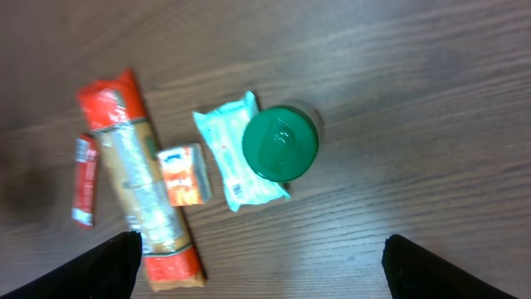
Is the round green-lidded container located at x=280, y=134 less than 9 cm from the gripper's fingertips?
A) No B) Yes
A)
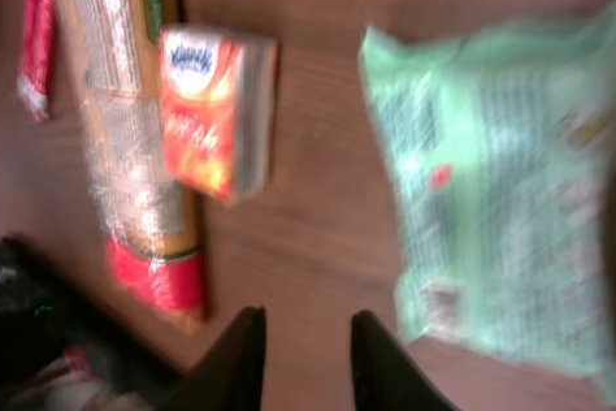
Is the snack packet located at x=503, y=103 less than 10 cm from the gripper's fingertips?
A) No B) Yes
B)
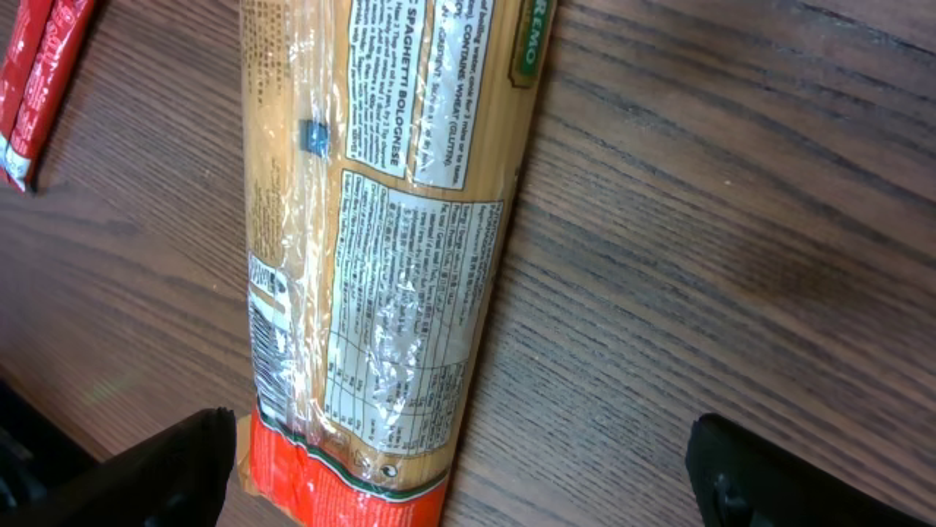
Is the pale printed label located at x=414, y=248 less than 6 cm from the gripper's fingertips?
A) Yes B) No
A)
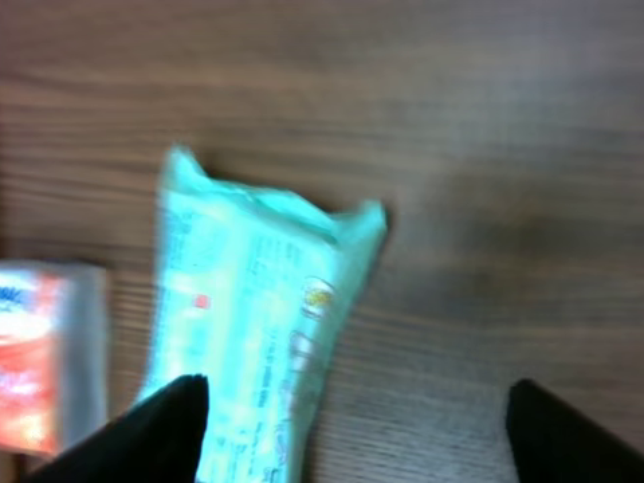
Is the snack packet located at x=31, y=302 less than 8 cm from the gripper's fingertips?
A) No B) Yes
A)
